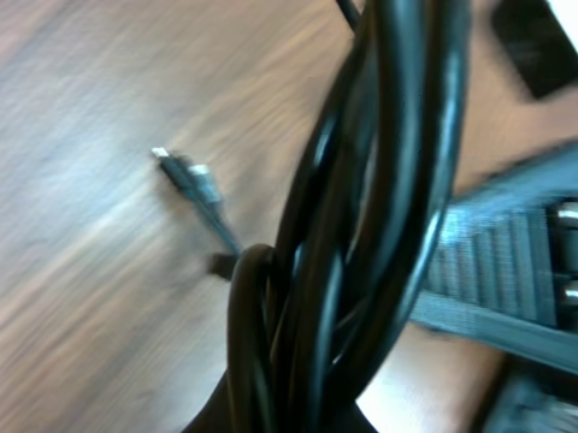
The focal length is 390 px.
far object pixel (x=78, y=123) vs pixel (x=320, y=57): pixel (x=320, y=57)
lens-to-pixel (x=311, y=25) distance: 13.6 inches
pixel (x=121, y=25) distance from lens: 11.1 inches
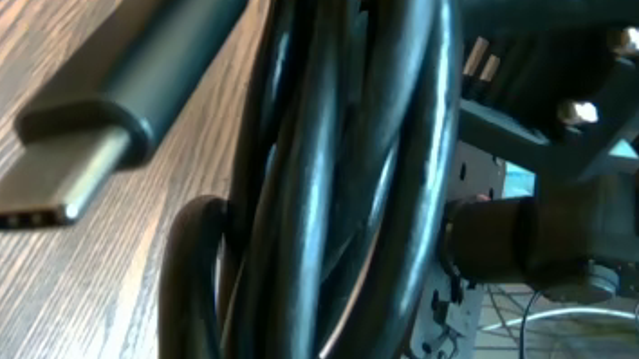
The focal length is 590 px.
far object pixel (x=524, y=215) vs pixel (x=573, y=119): pixel (x=524, y=215)
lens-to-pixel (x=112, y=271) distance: 12.2 inches
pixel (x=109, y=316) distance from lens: 12.1 inches
